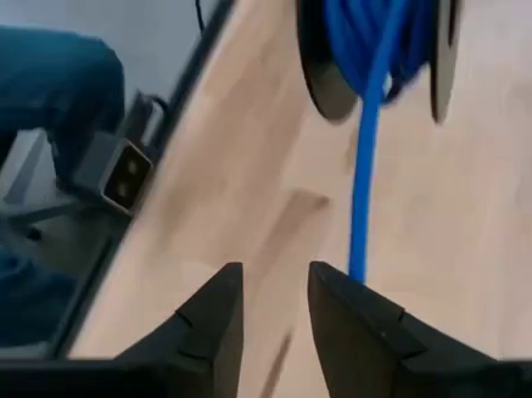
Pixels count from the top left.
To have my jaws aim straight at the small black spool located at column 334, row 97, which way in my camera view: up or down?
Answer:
Going by the hand-eye camera, the hand must shift toward the small black spool located at column 334, row 97 up.
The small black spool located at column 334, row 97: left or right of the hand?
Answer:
To bring the tool in line with the small black spool located at column 334, row 97, nudge it right.
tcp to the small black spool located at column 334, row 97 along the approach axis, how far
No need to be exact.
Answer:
Ignoring sideways offset, the small black spool located at column 334, row 97 is ahead of the fingertips along the tool axis by 1 inch.
